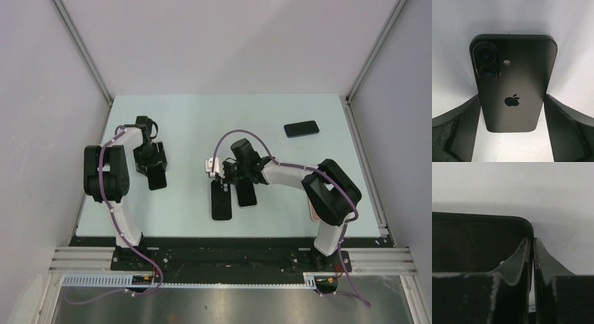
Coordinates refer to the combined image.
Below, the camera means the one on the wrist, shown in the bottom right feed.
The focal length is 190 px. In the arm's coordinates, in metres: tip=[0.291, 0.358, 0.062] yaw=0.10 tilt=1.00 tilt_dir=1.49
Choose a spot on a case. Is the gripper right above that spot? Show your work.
Case: pixel (450, 243)
Spot straight below the gripper: (520, 240)
Offset right in the image ≈ -0.068 m
Offset up in the image ≈ -0.002 m
Image right, in the arm's axes = (cos(yaw), sin(yaw)) = (cos(0.10), sin(0.10)) = (0.995, 0.100)
Image up, in the arm's axes = (-sin(yaw), cos(yaw)) = (-0.100, 0.995)
Move = offset right * image right + offset up * image up = -0.068 * (0.995, 0.100) + (-0.002) * (-0.100, 0.995) = (-0.067, -0.009) m
Goal = tip + move = (0.291, 0.358) + (-0.067, -0.009) = (0.224, 0.349) m
Distance to move = sqrt((-0.067)^2 + (-0.009)^2) = 0.068 m
Lined up (within 0.02 m)? 0.068 >= 0.02, so no
